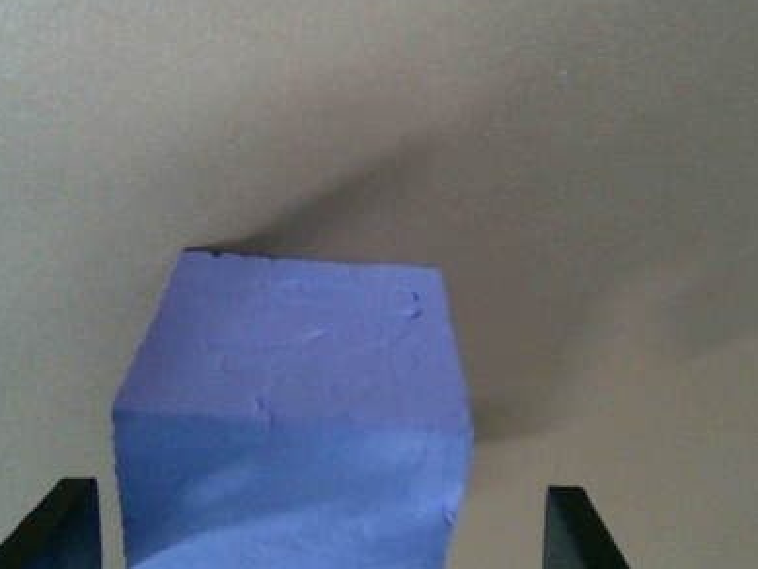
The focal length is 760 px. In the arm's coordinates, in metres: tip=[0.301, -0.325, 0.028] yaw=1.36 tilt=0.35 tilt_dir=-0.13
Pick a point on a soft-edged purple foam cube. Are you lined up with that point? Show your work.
Soft-edged purple foam cube: pixel (293, 425)
Spot straight below the gripper: (323, 523)
Gap right in the image ≈ -0.002 m
Gap up in the image ≈ 0.044 m
Image right, in the arm's axes = (cos(yaw), sin(yaw)) = (cos(1.36), sin(1.36)) = (0.209, 0.978)
Image up, in the arm's axes = (-sin(yaw), cos(yaw)) = (-0.978, 0.209)
Move = gap right × image right + gap up × image up = -0.002 × (0.209, 0.978) + 0.044 × (-0.978, 0.209) = (-0.043, 0.007) m
New position = tip + move = (0.301, -0.325) + (-0.043, 0.007) = (0.258, -0.318) m
Distance to move = √((-0.043)² + 0.007²) = 0.044 m
Lined up (within 0.02 m)? 0.044 ≥ 0.02, so no
